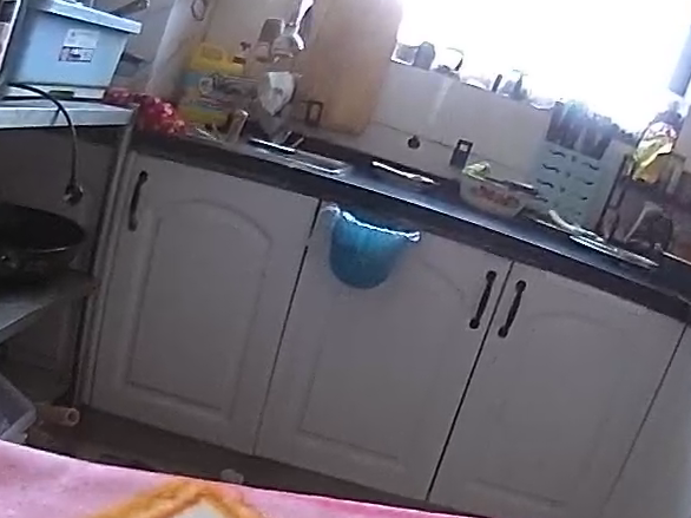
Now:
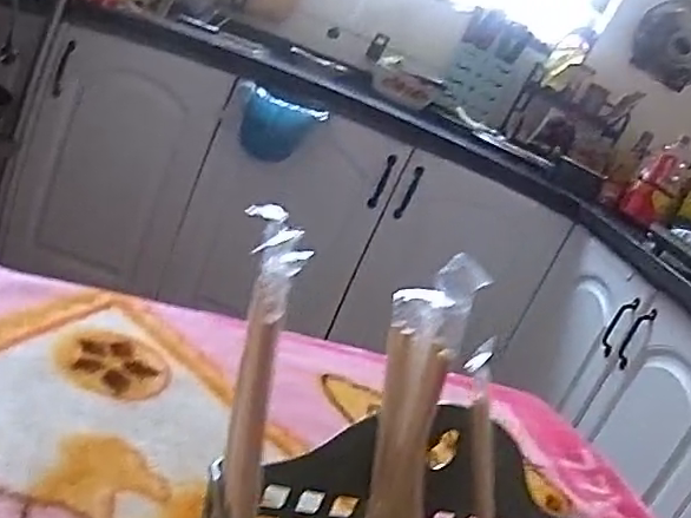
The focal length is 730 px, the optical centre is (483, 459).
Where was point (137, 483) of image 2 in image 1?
out of view
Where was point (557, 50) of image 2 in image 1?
[644, 139]
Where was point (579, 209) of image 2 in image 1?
[688, 310]
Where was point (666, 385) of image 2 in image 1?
out of view
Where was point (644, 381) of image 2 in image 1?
out of view
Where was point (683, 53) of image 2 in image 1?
out of view
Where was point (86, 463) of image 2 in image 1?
out of view
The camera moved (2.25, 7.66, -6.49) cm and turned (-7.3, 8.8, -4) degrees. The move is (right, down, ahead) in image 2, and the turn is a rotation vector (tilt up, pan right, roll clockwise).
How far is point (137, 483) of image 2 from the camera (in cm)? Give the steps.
Same point in image 1: out of view, so can't triangulate
Estimated depth ≈ 38.7 cm
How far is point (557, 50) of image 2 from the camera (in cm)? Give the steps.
Same point in image 1: (644, 139)
Lens distortion: too large to triangulate
Estimated depth ≈ 185.6 cm
